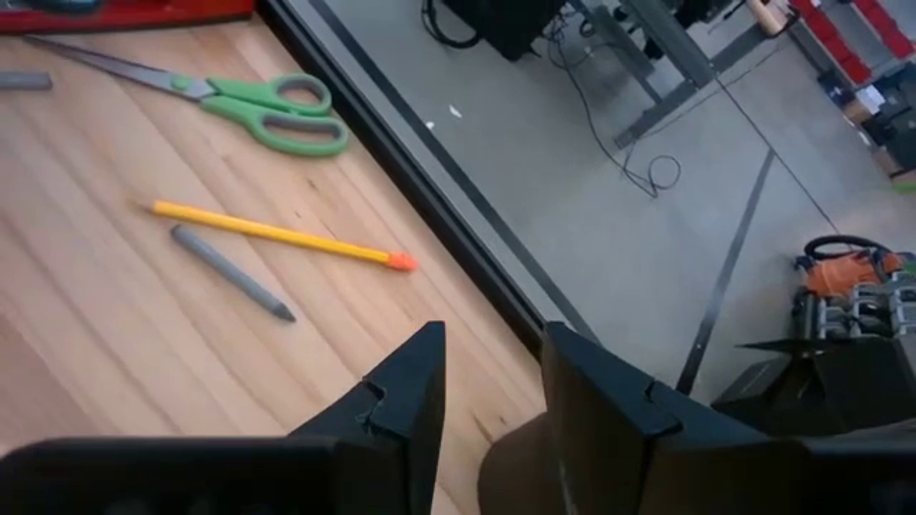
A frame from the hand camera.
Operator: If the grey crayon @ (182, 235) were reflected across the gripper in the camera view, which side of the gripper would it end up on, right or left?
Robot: Right
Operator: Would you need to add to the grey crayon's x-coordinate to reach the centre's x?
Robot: Yes
